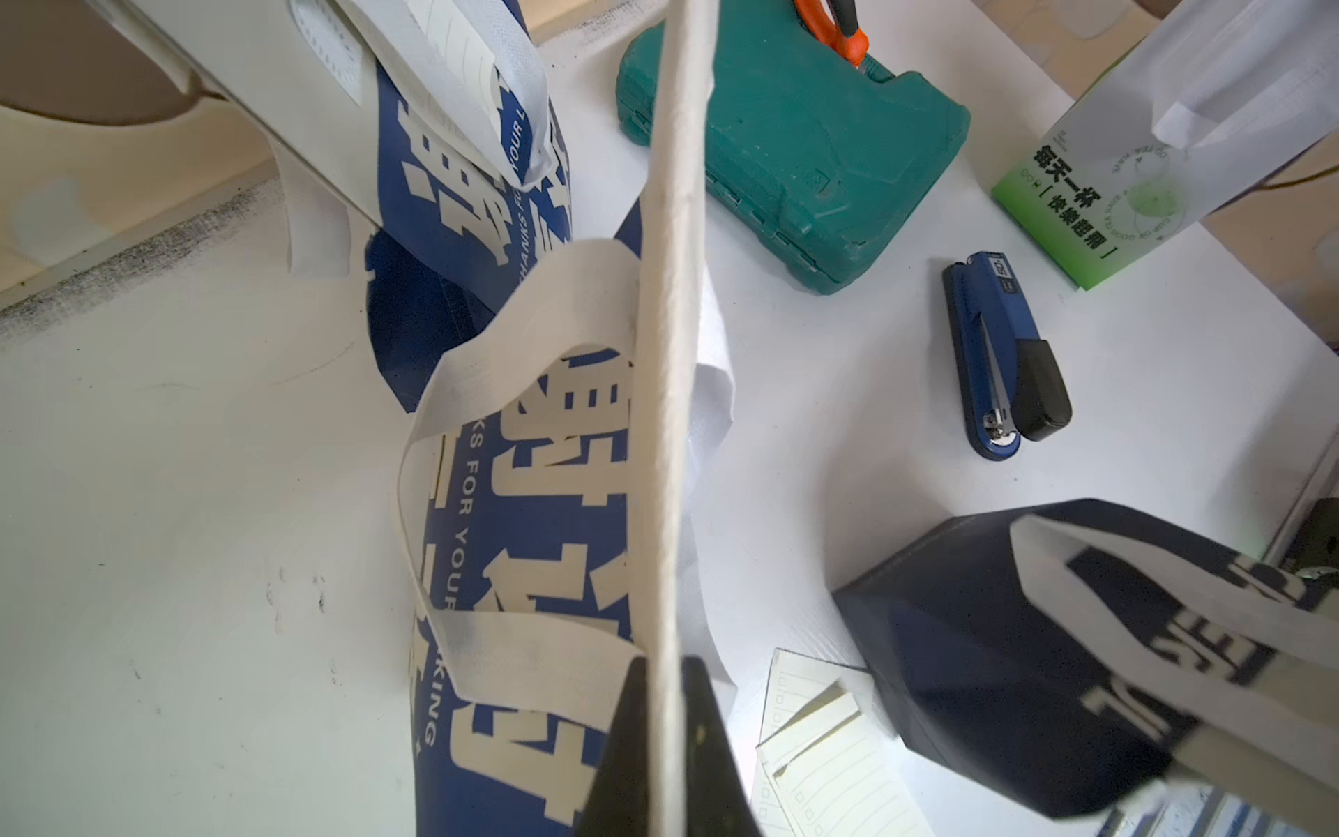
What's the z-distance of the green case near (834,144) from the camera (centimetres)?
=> 35.1cm
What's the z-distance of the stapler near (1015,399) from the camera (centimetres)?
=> 32.9cm
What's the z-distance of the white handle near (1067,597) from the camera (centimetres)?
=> 21.7cm
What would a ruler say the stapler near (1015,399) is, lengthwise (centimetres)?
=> 14.5cm
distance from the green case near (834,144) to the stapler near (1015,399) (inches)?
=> 8.6in
